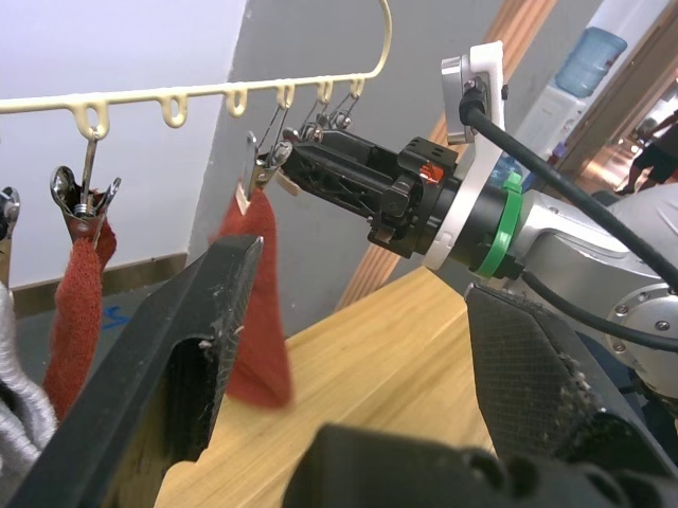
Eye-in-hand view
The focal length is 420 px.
| the spot at pixel <273, 490> camera range | 12.6 in |
| depth of the spot at pixel <362, 197> | 8.5 in |
| farther target (the spot at pixel <543, 240>, the spot at pixel <480, 71>) | the spot at pixel <543, 240> |
